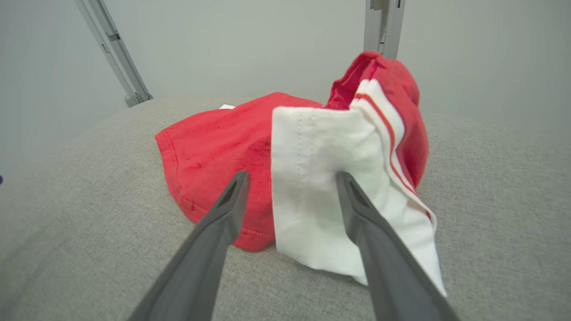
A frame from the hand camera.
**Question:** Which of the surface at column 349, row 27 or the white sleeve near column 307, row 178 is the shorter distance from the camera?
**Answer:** The white sleeve near column 307, row 178 is nearer.

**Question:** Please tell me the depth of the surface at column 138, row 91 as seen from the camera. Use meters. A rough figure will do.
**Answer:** The camera is 1.02 meters from the surface at column 138, row 91.

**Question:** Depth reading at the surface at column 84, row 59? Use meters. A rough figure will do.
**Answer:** 0.83 meters or so.

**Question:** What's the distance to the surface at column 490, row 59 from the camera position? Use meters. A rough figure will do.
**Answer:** 0.44 meters, roughly.

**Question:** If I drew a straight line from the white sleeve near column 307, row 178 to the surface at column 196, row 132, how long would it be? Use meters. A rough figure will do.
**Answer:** I get 0.23 meters.

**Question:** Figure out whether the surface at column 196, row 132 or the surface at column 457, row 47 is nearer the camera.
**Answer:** The closer one is the surface at column 196, row 132.

